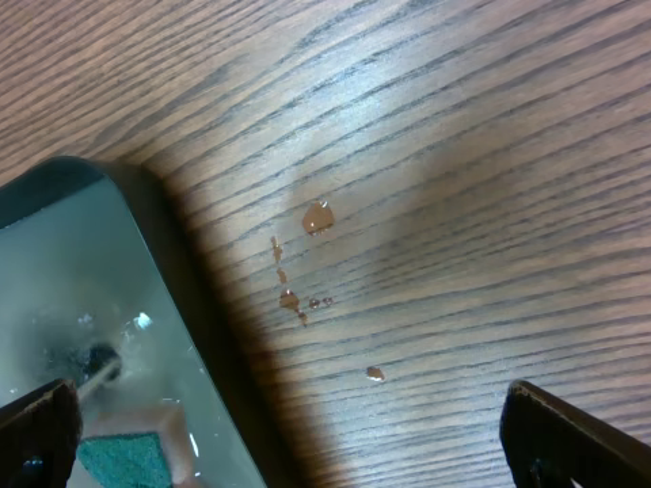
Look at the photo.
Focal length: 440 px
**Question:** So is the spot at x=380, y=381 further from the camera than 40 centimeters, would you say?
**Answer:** no

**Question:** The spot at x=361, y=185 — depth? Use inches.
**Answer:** 7.4 inches

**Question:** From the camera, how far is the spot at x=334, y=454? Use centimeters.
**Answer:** 22.6 centimeters

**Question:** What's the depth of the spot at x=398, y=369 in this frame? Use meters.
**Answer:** 0.208 meters

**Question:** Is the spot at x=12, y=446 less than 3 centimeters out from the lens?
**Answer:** no

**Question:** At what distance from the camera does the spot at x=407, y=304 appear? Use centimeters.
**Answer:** 19.9 centimeters

